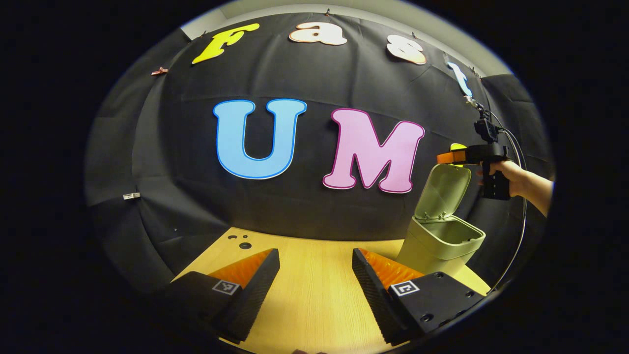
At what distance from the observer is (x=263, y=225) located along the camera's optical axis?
0.644 m

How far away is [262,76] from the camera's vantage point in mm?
413

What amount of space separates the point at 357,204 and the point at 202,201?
2.167 ft

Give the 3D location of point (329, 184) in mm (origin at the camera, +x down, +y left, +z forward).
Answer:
(10, -50, 542)

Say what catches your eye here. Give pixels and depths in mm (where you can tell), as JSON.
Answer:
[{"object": "garbage bin", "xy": [439, 243], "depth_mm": 234}, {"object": "wooden table", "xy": [315, 305]}]

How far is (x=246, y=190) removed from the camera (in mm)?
550

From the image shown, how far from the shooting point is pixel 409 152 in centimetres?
51.0

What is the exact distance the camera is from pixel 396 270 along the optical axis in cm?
9.2

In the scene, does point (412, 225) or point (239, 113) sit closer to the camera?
point (412, 225)

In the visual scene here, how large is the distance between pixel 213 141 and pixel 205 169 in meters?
0.130

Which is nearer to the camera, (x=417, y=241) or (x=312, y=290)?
(x=417, y=241)

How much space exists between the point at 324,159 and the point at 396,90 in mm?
420

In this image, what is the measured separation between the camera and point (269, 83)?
1.390 ft

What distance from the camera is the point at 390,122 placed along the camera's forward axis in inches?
18.86

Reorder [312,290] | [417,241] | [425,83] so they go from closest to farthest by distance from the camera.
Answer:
[417,241]
[312,290]
[425,83]

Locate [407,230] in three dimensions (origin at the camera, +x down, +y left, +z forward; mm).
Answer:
(171, -283, 400)

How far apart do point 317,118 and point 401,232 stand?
0.668 m

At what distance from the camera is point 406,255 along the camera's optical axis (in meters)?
0.365
